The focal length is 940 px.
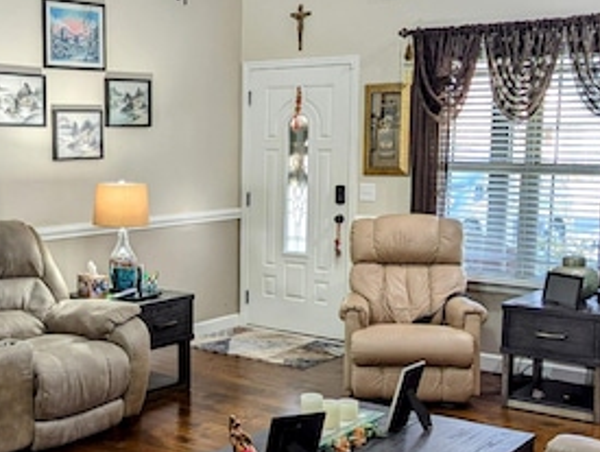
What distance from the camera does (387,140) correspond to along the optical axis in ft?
21.7

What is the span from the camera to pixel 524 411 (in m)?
5.41

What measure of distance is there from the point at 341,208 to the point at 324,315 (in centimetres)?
81

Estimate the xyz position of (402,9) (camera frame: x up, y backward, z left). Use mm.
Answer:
(1435, -6480, -665)

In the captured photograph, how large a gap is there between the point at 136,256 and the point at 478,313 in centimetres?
225

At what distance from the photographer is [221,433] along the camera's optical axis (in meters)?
4.80

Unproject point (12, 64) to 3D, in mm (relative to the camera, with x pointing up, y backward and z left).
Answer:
(966, -5486, 1715)

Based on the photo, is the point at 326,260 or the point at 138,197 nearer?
the point at 138,197

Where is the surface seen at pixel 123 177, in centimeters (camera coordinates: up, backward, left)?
(33, -629, 120)

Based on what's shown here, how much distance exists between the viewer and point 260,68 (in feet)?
23.5

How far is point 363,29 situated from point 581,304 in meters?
2.43

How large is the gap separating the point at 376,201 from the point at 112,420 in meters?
2.71

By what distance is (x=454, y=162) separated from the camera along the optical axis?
6329 mm

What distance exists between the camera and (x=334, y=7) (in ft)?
22.2

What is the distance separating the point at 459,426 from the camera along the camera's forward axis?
11.9 feet

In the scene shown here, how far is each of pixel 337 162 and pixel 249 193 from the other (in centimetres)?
81

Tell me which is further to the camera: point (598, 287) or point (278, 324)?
point (278, 324)

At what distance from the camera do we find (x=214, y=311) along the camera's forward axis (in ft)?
23.6

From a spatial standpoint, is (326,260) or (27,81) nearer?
(27,81)

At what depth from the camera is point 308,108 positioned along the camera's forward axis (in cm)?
693

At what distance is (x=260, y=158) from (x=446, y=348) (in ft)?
8.22
